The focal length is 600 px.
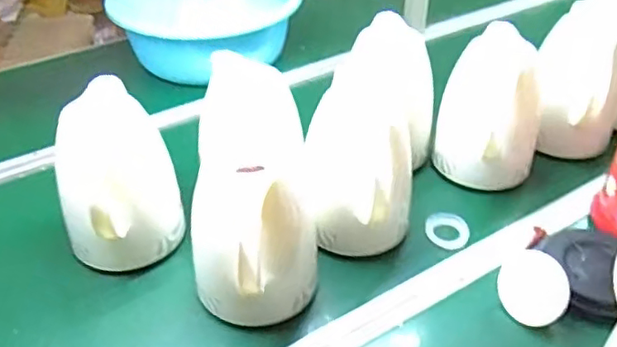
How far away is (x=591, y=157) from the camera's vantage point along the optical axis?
39.44 inches

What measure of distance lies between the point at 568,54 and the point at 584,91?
67 mm

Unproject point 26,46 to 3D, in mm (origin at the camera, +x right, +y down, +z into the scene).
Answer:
(-734, -330, 1559)

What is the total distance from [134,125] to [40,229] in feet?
0.881

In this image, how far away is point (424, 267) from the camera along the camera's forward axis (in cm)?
82.3

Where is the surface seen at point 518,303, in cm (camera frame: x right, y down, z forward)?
(26.1, 16.2, 74.4)

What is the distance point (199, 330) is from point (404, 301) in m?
0.262

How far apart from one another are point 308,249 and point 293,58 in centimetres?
68.4

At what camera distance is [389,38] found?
3.007ft

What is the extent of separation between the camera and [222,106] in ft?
2.621

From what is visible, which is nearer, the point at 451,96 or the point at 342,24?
the point at 451,96

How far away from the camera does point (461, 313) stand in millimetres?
751

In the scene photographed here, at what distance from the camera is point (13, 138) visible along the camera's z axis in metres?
1.159

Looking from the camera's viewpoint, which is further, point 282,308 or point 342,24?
point 342,24

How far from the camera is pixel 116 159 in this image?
72.8cm

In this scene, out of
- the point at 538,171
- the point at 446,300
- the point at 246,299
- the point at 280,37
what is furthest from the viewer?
the point at 280,37

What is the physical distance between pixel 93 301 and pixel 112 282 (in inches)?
1.59

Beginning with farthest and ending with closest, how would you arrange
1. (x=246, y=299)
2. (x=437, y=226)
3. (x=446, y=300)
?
(x=437, y=226) → (x=446, y=300) → (x=246, y=299)

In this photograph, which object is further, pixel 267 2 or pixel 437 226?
pixel 267 2

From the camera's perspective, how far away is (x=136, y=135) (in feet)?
2.471

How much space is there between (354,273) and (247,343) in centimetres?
17.5

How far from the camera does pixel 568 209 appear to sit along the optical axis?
0.927 metres

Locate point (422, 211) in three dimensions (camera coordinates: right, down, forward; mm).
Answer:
(170, 56, 895)
